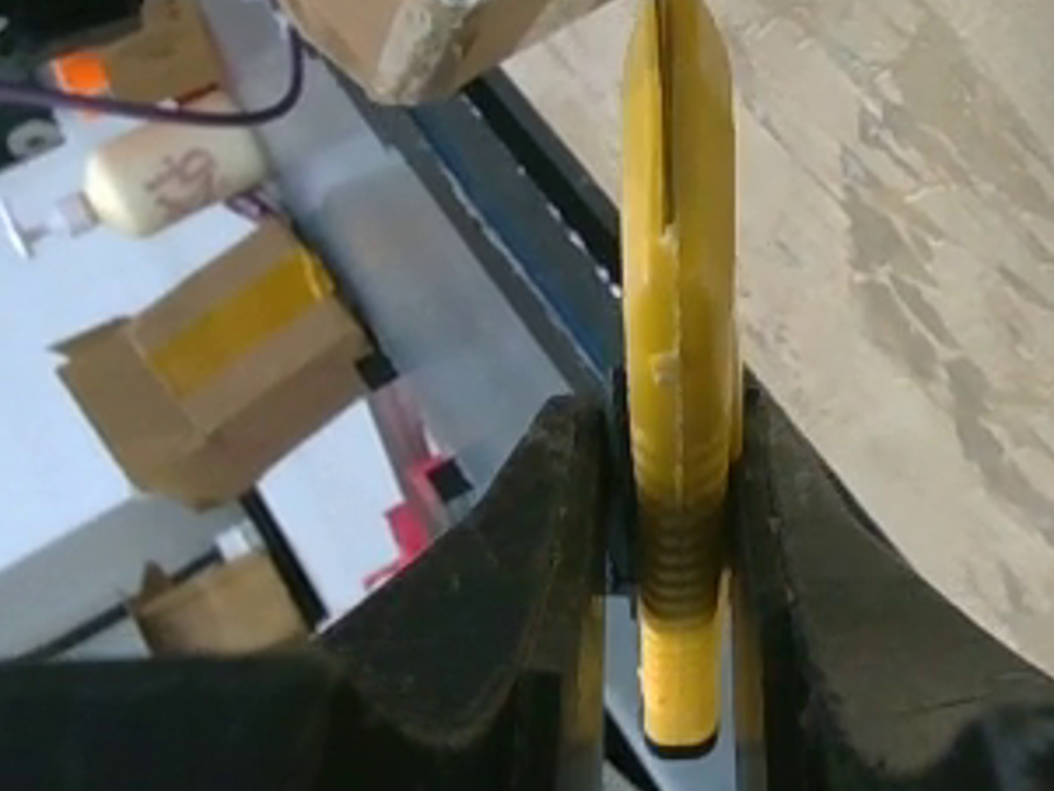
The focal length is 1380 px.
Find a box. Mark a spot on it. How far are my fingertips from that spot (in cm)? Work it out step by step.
Where the fingertips would meet: pixel (672, 428), depth: about 14.9 cm
Box: pixel (204, 383), depth: about 97.0 cm
Forward = object depth - fingertip depth = 97.0 - 14.9 = 82.1 cm
Right of the fingertips: about -33.8 cm
Down from the fingertips: about 6.7 cm
Distance = sqrt(forward^2 + right^2 + down^2) = sqrt(82.1^2 + (-33.8)^2 + 6.7^2) = 89.0 cm
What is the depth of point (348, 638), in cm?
8.3
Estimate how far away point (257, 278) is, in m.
0.999
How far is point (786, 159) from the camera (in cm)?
30.4
